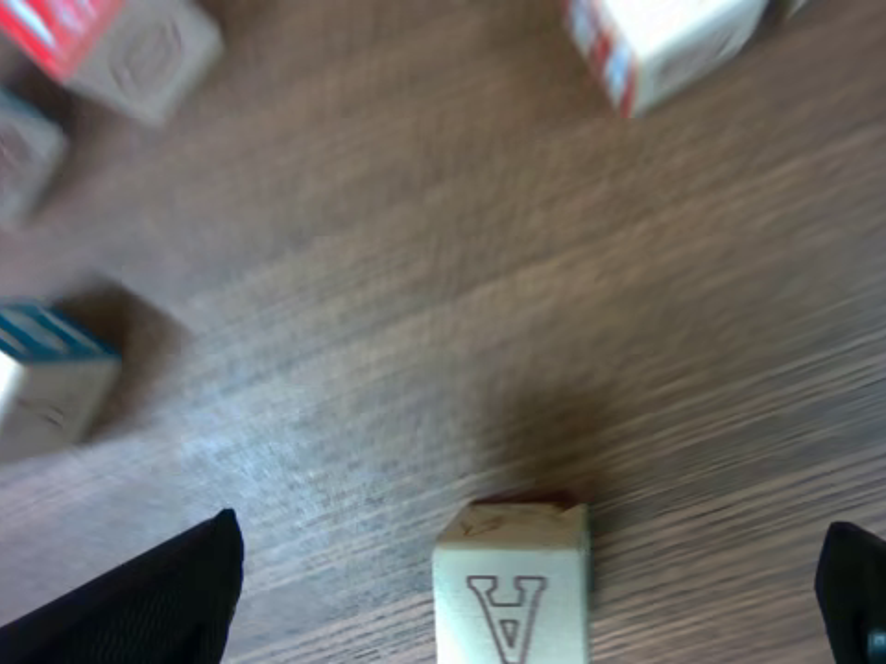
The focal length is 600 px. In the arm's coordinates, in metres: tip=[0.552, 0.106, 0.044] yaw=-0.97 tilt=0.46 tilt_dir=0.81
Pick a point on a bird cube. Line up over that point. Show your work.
Bird cube: pixel (32, 369)
Going straight down, the gripper lands at: (552, 474)
Error right in the picture ≈ -0.118 m
Error up in the picture ≈ 0.026 m
Picture right, in the arm's axes = (cos(yaw), sin(yaw)) = (cos(-0.97), sin(-0.97)) = (0.565, -0.825)
Picture up, in the arm's axes = (-sin(yaw), cos(yaw)) = (0.825, 0.565)
Move = error right × picture right + error up × picture up = -0.118 × (0.565, -0.825) + 0.026 × (0.825, 0.565) = (-0.045, 0.112) m
New position = tip + move = (0.552, 0.106) + (-0.045, 0.112) = (0.507, 0.218) m
Distance to move = √((-0.045)² + 0.112²) = 0.121 m
Lined up already (within 0.02 m)? 0.121 ≥ 0.02, so no
